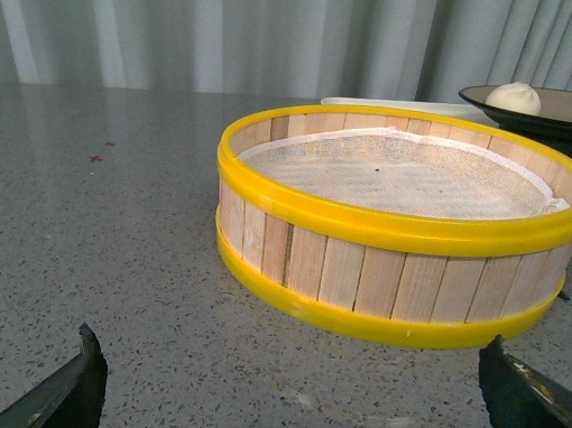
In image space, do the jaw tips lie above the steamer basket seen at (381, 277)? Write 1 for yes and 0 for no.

0.

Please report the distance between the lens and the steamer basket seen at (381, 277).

Approx. 200 mm.

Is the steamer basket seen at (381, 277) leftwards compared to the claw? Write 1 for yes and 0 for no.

0

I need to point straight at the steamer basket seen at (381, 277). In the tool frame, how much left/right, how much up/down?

Right: 51 mm, down: 34 mm.

